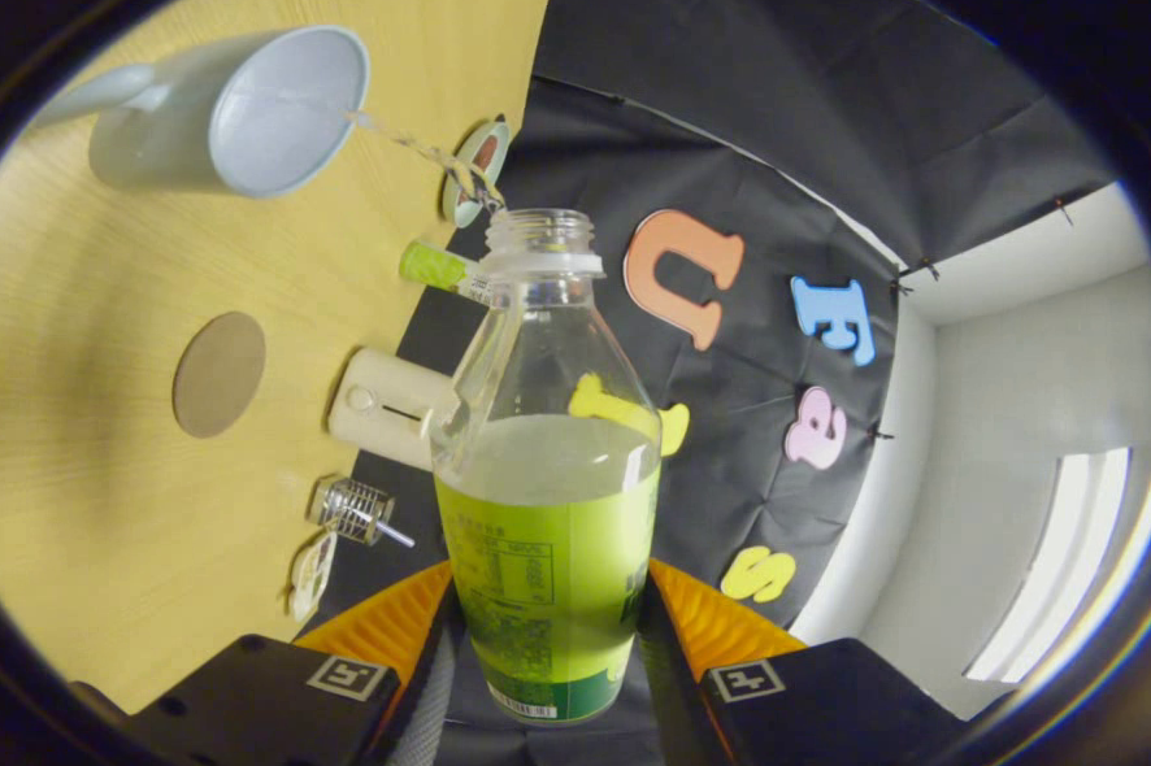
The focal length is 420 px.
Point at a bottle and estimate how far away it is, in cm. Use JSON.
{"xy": [548, 474], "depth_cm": 8.9}
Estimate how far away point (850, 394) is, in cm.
103.0
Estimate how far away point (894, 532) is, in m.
1.255
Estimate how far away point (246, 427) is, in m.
0.355
